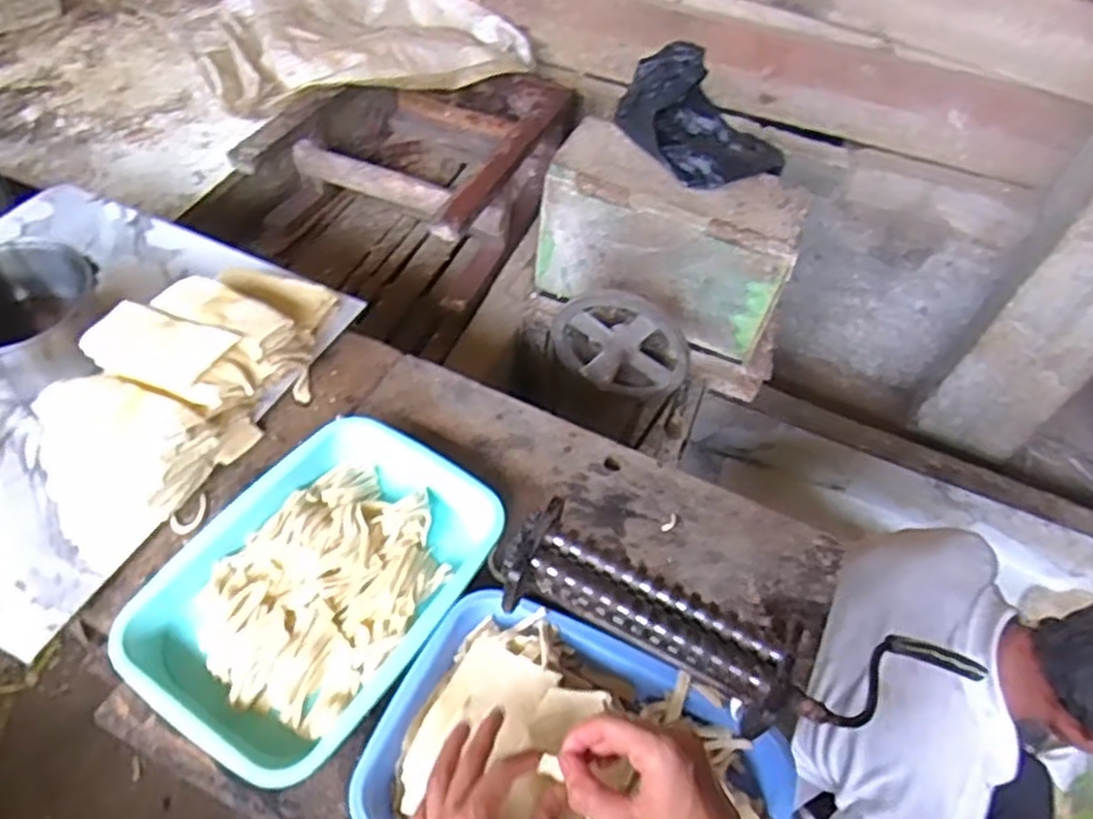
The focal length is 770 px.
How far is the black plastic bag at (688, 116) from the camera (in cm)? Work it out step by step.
Opposite edges: (672, 42), (774, 175)
Actual size: about 23.3 cm
Apparent size = sqrt((774 - 672)^2 + (175 - 42)^2) = 168 px
Distance = focal length * actual size / apparent size = 770 * 23.3 / 168 = 106.8 cm
